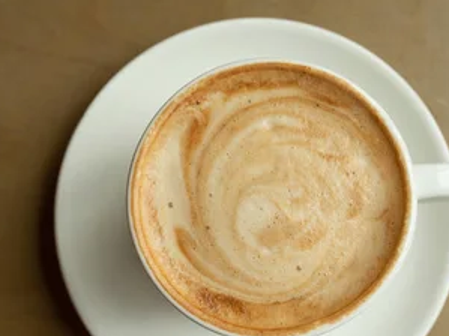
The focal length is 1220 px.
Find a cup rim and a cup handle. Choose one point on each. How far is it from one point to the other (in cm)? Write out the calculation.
Cup rim: at (367, 294), depth ≈ 42.5 cm
Cup handle: at (443, 180), depth ≈ 43.0 cm
Offset across the image ≈ 4.9 cm
Depth offset = 43.0 − 42.5 = 0.5 cm
Total distance = √(offset across the image² + depth offset²) = √(4.9² + 0.5²) = 4.9 cm
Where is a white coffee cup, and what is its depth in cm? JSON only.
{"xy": [421, 191], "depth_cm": 43.1}
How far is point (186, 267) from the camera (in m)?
0.43
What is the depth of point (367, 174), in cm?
43.4
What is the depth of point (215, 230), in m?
0.43
